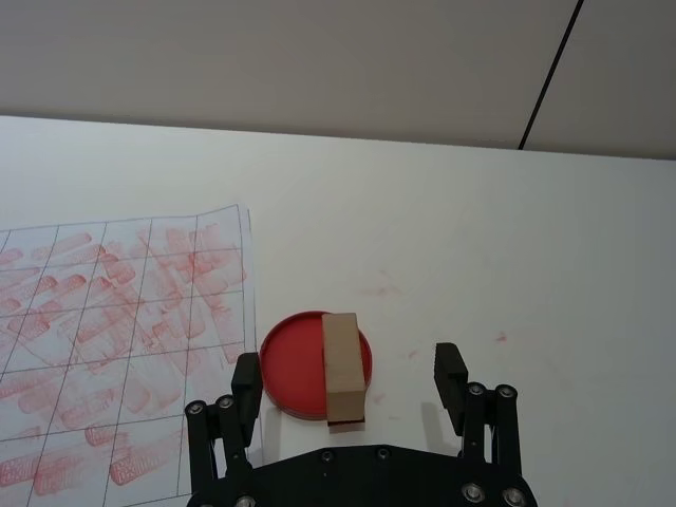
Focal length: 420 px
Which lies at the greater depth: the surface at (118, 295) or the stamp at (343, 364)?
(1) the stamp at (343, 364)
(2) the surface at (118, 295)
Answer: (2) the surface at (118, 295)
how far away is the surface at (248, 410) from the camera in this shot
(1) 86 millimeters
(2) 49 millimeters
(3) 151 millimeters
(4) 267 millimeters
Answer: (3) 151 millimeters
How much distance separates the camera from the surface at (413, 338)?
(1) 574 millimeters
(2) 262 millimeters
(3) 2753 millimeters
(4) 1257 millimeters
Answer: (2) 262 millimeters
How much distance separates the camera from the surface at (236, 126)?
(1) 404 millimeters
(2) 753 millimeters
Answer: (1) 404 millimeters
